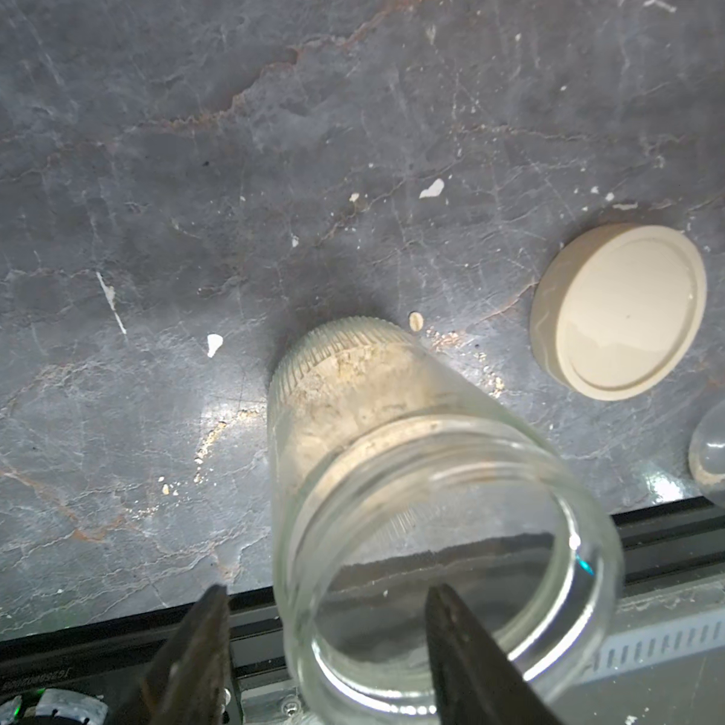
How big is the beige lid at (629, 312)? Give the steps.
True size ~ 8.2 cm
Endpoints: (546, 270), (691, 343)
Size in pixels = sqrt((691 - 546)**2 + (343 - 270)**2) = 162 px
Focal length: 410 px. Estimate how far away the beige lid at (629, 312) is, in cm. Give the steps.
Depth = focal length * true size / size in pixels = 410 * 8.2 / 162 = 20.8 cm
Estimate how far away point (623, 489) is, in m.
0.250
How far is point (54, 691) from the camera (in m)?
0.211
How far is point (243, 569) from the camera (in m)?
0.223
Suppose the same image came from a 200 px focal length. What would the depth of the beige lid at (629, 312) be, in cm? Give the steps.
Depth = focal length * true size / size in pixels = 200 * 8.2 / 162 = 10.1 cm
